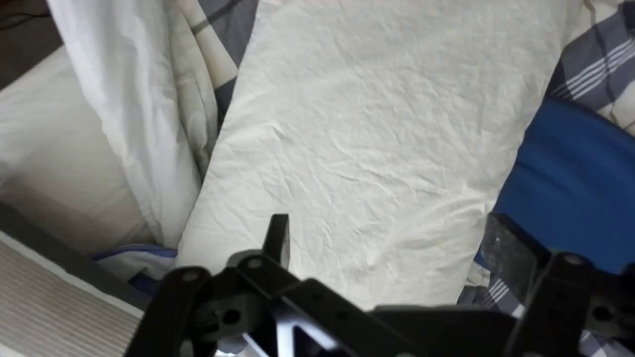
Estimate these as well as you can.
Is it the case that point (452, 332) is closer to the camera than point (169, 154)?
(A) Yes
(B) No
A

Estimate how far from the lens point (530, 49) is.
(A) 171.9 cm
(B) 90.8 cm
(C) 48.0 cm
C

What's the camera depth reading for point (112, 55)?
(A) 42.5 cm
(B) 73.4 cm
A

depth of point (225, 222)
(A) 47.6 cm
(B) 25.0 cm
A

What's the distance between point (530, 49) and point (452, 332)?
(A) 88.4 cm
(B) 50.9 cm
B

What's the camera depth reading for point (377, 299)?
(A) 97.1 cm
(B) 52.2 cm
B

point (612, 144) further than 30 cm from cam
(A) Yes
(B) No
A

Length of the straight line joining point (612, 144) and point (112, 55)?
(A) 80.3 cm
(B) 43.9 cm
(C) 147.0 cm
A

